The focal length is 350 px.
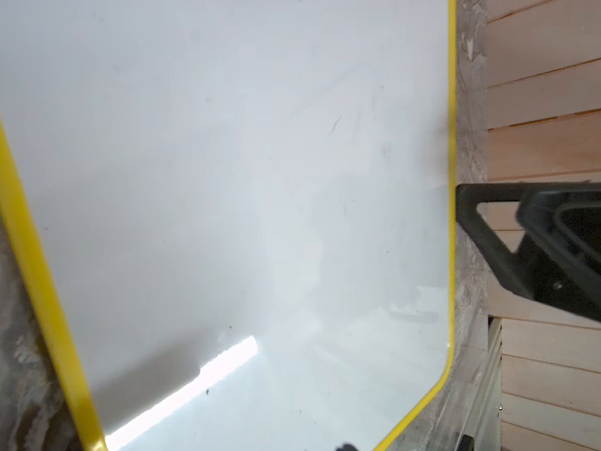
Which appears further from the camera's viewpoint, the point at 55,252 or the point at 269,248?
the point at 269,248

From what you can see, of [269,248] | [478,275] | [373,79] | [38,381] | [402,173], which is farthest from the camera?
[478,275]

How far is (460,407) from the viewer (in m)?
0.451

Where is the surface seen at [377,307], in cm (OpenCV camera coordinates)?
(4.3, 4.7, 22.5)

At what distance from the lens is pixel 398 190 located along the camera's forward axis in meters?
0.241

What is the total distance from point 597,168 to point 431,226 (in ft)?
1.109

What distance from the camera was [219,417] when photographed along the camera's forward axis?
11.9cm

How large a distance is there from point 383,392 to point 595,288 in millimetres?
118

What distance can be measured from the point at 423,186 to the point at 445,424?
0.854 feet

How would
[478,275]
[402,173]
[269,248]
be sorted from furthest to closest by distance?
[478,275], [402,173], [269,248]

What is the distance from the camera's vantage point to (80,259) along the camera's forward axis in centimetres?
7.7

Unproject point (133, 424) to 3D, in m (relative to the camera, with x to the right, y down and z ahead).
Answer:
(-0.048, 0.054, 0.088)

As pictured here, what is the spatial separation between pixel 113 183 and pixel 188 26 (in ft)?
0.170

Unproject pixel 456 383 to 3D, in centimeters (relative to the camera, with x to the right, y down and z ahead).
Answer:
(16.7, 16.7, 43.1)

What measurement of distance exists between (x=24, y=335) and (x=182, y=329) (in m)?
0.045

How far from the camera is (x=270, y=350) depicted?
143mm

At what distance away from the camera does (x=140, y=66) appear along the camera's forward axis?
0.093m

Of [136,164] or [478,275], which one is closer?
[136,164]

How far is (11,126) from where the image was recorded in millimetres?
67

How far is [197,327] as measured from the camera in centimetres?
10.8

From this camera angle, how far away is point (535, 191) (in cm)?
19.0

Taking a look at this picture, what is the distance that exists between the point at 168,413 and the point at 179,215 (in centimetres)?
5.8
